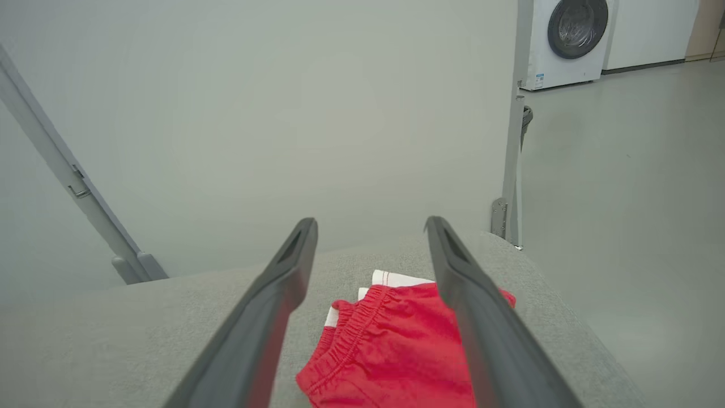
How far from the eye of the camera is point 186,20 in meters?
0.455

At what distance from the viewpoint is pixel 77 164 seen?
1.910ft

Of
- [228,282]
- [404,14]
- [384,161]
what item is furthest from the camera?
[384,161]

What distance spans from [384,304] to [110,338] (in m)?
0.277

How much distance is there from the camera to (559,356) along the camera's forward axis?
0.722 feet

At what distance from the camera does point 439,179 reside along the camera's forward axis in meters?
0.631

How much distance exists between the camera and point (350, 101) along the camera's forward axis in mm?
534

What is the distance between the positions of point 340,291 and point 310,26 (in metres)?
0.433

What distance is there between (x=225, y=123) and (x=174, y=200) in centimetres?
24.2

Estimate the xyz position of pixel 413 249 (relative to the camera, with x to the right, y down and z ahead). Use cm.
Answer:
(5.9, 5.6, 33.1)

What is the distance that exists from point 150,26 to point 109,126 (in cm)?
22.5

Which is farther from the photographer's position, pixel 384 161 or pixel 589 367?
pixel 384 161

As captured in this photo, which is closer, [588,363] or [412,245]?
[588,363]

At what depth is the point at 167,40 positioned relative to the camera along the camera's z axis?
46.9 centimetres

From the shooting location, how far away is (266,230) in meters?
0.683

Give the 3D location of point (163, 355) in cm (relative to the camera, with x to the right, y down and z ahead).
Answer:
(-18.0, 13.9, 24.5)

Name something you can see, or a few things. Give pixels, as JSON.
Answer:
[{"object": "folded red shorts", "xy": [390, 351]}]

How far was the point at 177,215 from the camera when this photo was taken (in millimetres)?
659
